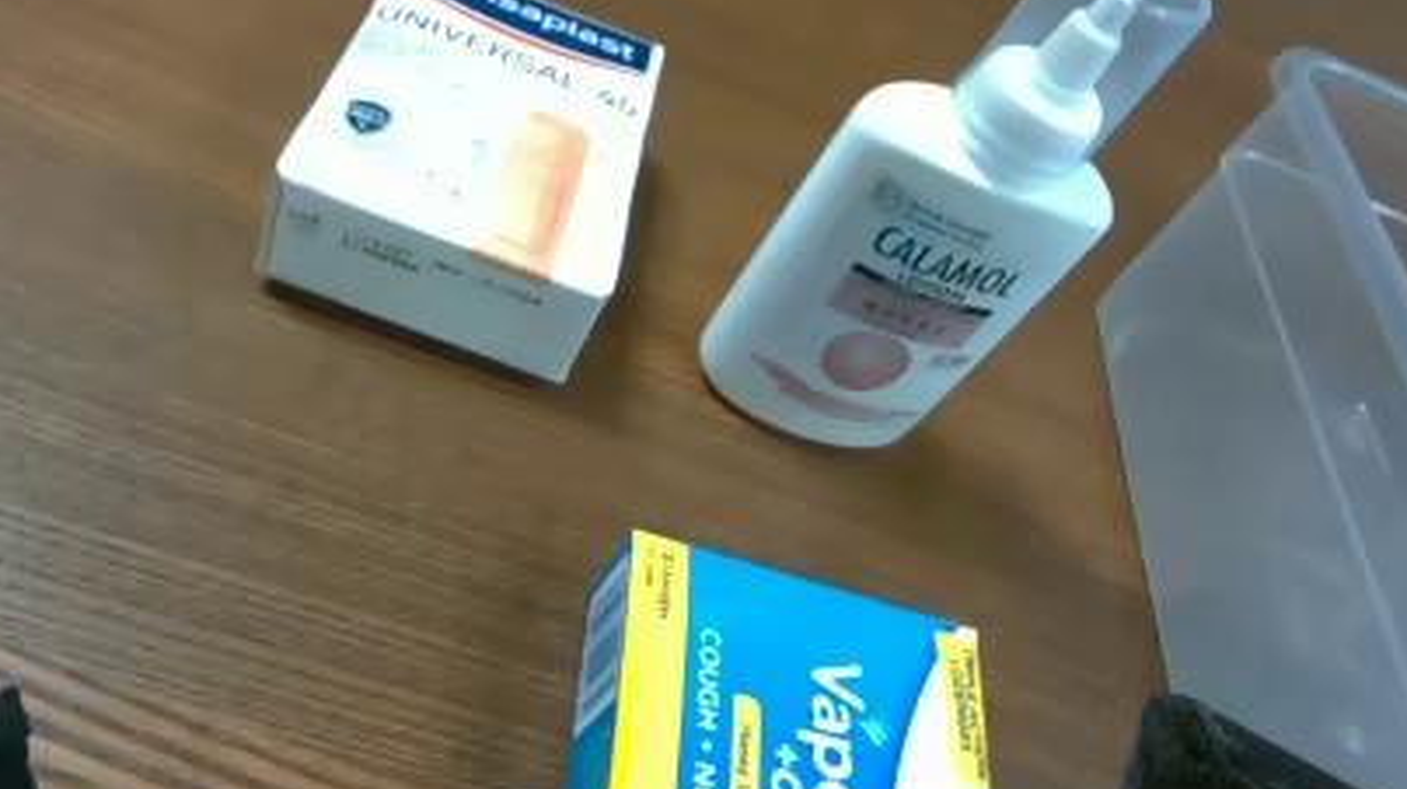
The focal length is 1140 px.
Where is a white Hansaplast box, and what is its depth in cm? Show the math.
Position in the image: (455, 179)
Endpoints: (315, 103), (626, 218)
Apparent size = sqrt((626 - 315)^2 + (218 - 103)^2) = 332 px
Real size ≈ 7.8 cm
Distance = focal length * real size / apparent size = 1140 * 7.8 / 332 = 26.8 cm
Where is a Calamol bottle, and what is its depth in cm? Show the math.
Position in the image: (944, 221)
Endpoints: (868, 99), (1056, 281)
Apparent size = sqrt((1056 - 868)^2 + (281 - 99)^2) = 262 px
Real size ≈ 5.9 cm
Distance = focal length * real size / apparent size = 1140 * 5.9 / 262 = 25.7 cm
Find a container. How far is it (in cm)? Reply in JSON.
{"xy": [1401, 319], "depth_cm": 24.8}
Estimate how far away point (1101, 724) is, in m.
0.277
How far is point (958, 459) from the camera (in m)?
0.319
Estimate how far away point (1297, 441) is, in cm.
27.3
